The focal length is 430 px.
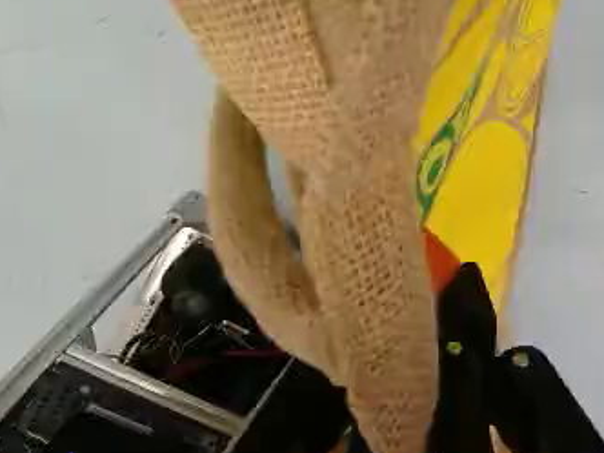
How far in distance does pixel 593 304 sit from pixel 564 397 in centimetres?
68.7

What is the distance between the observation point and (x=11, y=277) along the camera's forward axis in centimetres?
89.7

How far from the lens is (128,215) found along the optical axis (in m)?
0.77

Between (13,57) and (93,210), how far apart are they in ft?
0.77

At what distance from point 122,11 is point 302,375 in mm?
599

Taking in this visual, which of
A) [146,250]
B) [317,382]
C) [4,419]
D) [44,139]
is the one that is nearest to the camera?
[317,382]

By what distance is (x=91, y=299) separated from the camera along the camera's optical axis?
1.614ft

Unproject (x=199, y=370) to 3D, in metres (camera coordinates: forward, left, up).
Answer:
(0.654, 0.127, -0.186)

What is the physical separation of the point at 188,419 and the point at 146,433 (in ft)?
0.12

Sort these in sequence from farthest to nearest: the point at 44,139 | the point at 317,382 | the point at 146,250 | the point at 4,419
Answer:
the point at 44,139 → the point at 146,250 → the point at 4,419 → the point at 317,382

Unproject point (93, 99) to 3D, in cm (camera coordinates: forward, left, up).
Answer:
(67.1, 27.5, 17.8)

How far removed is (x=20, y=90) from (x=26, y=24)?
0.09 metres

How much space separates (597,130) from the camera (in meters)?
0.50

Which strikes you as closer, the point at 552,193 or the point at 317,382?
the point at 317,382

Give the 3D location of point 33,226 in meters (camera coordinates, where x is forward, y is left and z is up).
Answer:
(0.822, 0.409, 0.007)

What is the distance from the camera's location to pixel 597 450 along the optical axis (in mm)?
92

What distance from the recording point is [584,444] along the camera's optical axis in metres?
0.09

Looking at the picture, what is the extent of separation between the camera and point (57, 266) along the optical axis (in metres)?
0.86

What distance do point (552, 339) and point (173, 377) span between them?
0.59 metres

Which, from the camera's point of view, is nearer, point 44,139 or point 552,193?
point 552,193

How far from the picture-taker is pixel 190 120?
2.142 ft

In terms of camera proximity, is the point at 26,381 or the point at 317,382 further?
the point at 26,381

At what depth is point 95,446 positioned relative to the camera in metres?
0.42
